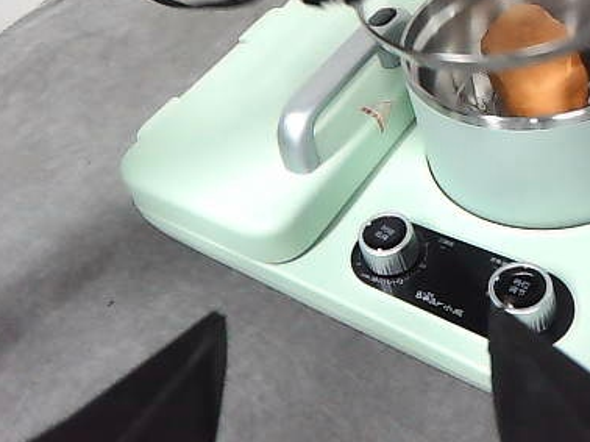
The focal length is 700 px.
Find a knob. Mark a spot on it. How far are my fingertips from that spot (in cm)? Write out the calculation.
Where the fingertips would meet: at (358, 333), depth ≈ 12.3 cm
Knob: at (390, 245), depth ≈ 39.6 cm
Ahead = object depth − fingertip depth = 39.6 − 12.3 = 27.3 cm
Right of the fingertips ≈ 2.1 cm
Down from the fingertips ≈ 1.6 cm
Distance = √(ahead² + right² + down²) = √(27.3² + 2.1² + 1.6²) = 27.4 cm
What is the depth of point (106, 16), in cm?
84.2
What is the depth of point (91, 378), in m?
0.476
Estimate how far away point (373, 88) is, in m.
0.465
